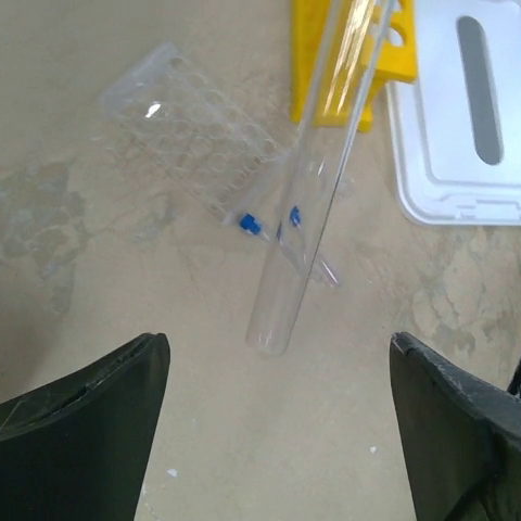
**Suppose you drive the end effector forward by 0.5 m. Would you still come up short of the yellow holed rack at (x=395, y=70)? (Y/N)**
N.

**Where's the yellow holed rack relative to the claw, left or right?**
right

